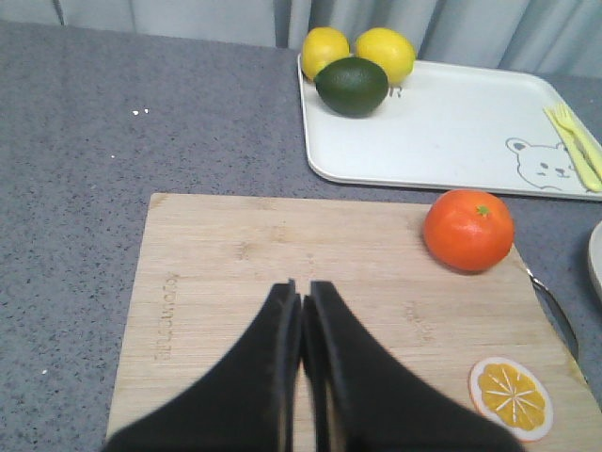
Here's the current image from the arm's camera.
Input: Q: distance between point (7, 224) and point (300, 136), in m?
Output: Best guess: 0.292 metres.
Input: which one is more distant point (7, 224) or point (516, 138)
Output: The farther one is point (516, 138).
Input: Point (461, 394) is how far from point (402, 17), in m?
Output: It's about 0.523 metres.
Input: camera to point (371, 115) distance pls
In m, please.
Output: Point (371, 115) sits about 0.568 metres away.
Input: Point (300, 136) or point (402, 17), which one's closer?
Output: That's point (300, 136).
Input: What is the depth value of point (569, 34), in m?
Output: It's about 0.705 metres away.
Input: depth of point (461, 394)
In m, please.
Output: It's 0.320 metres away.
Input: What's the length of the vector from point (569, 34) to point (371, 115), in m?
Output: About 0.379 metres apart.
